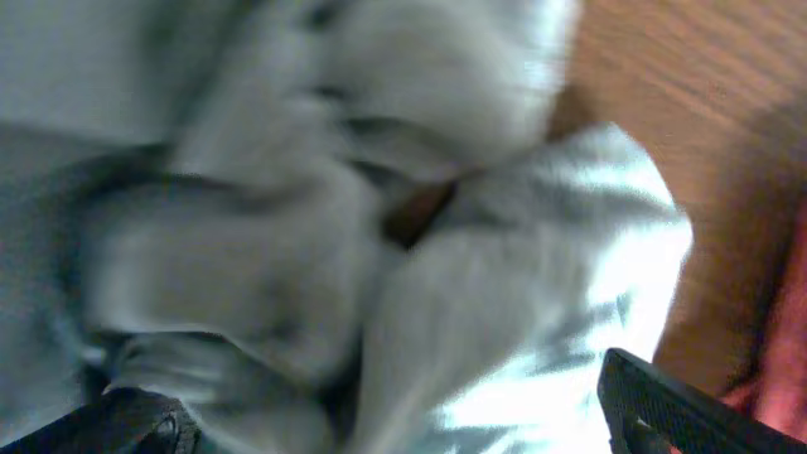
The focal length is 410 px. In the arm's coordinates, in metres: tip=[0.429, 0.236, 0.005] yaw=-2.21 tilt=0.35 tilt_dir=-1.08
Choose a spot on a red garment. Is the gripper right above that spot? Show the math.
Red garment: at (769, 399)
Spot straight below the gripper: (395, 353)
Gap right in the image ≈ 0.126 m
Gap up in the image ≈ -0.027 m
Image right, in the arm's axes = (cos(yaw), sin(yaw)) = (cos(-2.21), sin(-2.21)) = (-0.597, -0.803)
Image up, in the arm's axes = (-sin(yaw), cos(yaw)) = (0.803, -0.597)
Move = gap right · image right + gap up · image up = 0.126 · (-0.597, -0.803) + (-0.027) · (0.803, -0.597) = (-0.097, -0.085) m
Target = tip + move = (0.429, 0.236) + (-0.097, -0.085) = (0.332, 0.151) m
Distance to move = √((-0.097)² + (-0.085)²) = 0.129 m
Lined up (within 0.02 m)? 0.129 ≥ 0.02, so no
